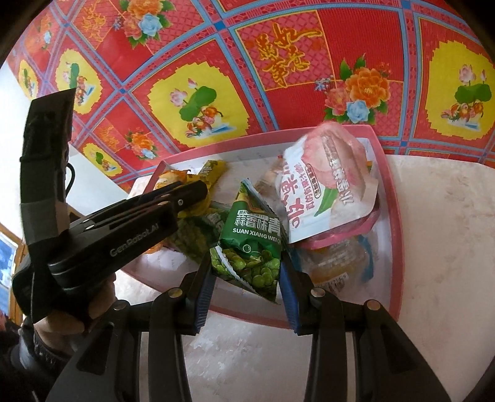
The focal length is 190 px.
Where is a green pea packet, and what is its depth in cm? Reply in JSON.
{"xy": [246, 254], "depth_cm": 10.2}
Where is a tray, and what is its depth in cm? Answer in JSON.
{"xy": [250, 155], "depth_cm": 22.2}
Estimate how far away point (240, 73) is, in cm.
13.8
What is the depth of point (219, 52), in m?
0.121
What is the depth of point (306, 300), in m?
0.072
